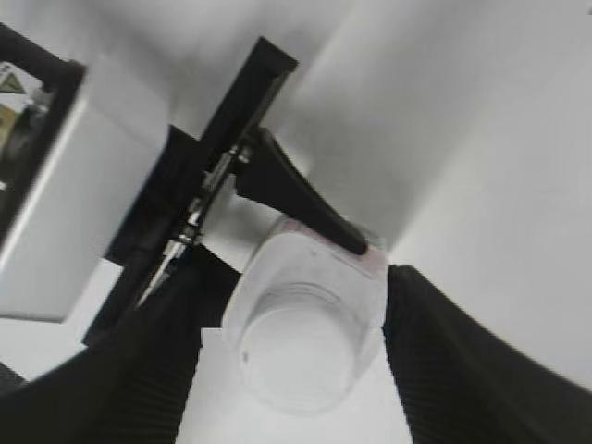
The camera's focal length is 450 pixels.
How far vertically does the cap at (302, 355) sit from the gripper's forward line, in the gripper's own frame, in cm?
Answer: Down: 2.9 cm
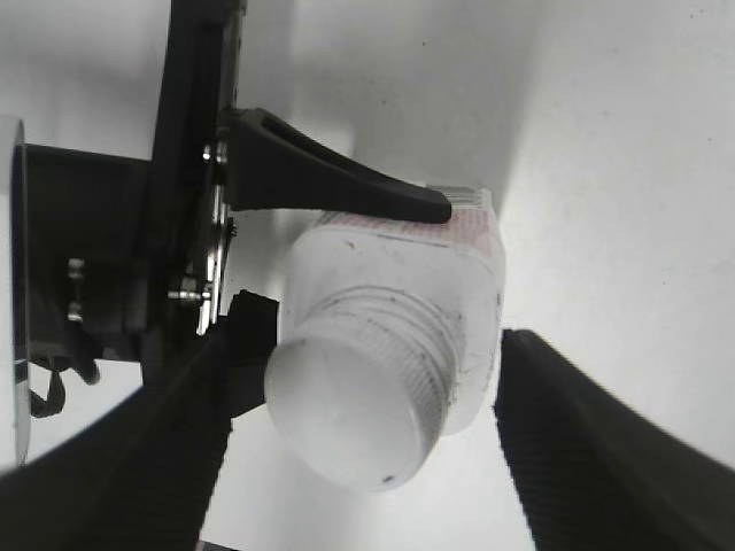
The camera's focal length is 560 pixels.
How far vertically does the cap at (357, 408) sit from the gripper's forward line, in the gripper's own frame, in cm?
Answer: Down: 0.4 cm
